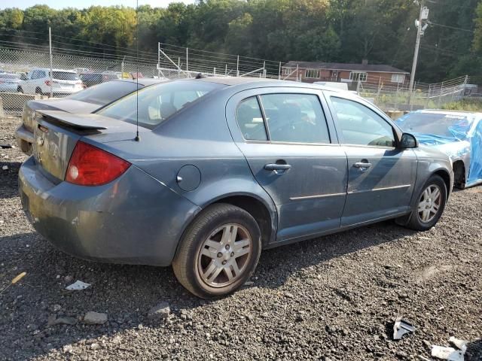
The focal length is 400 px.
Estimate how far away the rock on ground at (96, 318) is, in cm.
256.6
